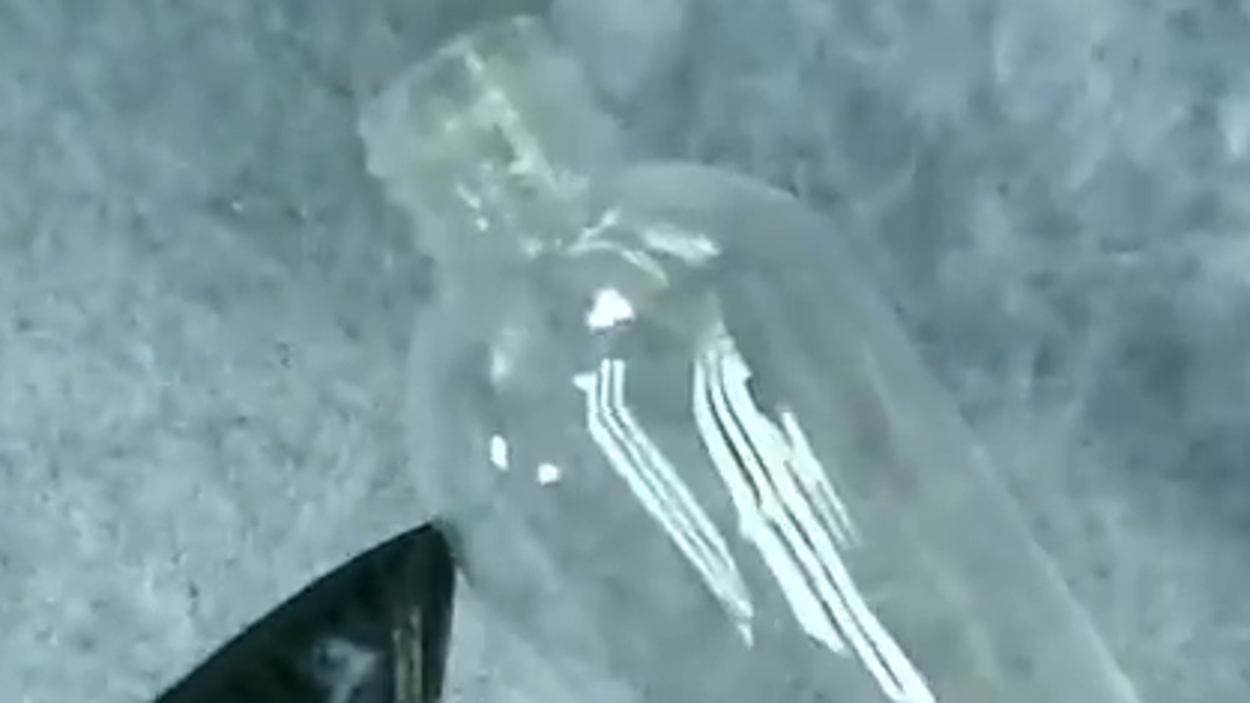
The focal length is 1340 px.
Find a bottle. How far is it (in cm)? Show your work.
Position in the image: (704, 480)
Endpoints: (559, 685), (962, 421)
Apparent span = √((962 − 559)² + (685 − 421)²) = 482 px
Real span ≈ 4.9 cm
Distance from the camera = focal length × real span ÷ apparent span = 1340 × 4.9 ÷ 482 = 13.6 cm
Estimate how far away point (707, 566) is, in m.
0.13
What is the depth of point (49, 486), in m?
0.16
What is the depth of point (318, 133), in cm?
13.8
